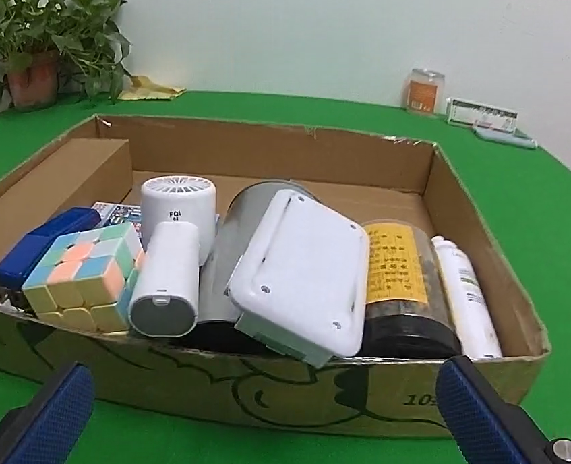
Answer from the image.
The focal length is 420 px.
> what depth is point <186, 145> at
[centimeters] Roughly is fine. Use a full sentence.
From the lens, point <186, 145> is about 51 cm away.
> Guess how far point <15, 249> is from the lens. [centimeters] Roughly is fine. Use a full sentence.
Along the camera's viewing axis, point <15, 249> is 23 cm out.
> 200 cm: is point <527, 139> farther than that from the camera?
no
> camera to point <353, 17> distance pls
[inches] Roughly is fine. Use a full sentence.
The estimated depth of point <353, 17> from the camera is 36 in.
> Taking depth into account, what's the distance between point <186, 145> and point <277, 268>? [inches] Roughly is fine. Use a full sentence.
The estimated distance from point <277, 268> to point <186, 145> is 14 in.
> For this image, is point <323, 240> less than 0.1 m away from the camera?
no
